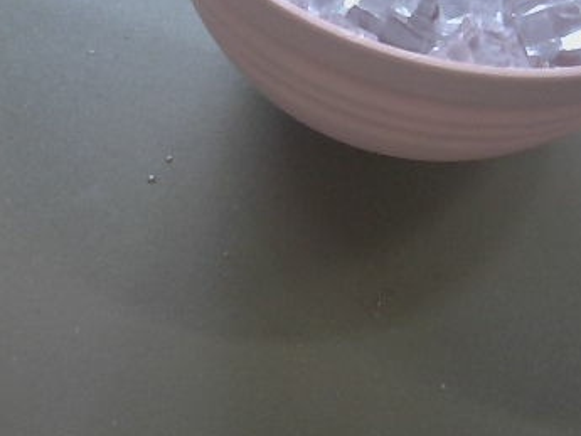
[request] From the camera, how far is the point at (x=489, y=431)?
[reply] 25.7 cm
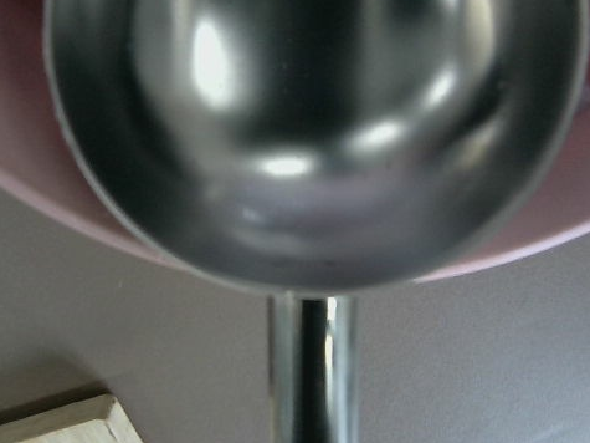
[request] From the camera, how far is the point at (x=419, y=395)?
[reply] 25.4 cm
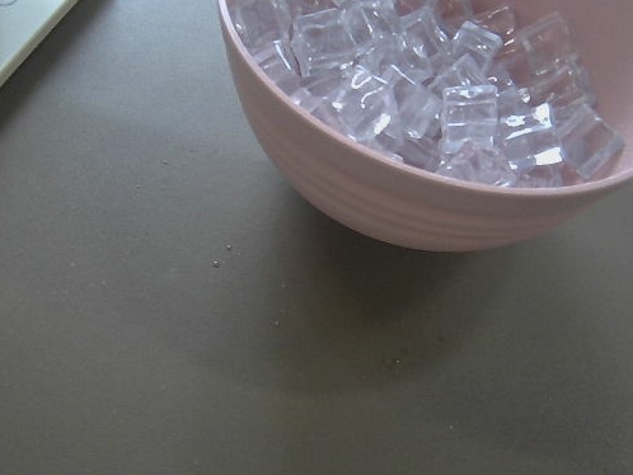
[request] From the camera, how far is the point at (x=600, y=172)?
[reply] 25.9 cm
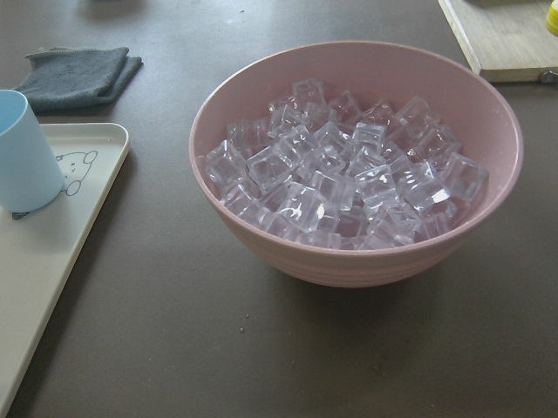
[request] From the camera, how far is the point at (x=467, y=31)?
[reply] 46.5 cm
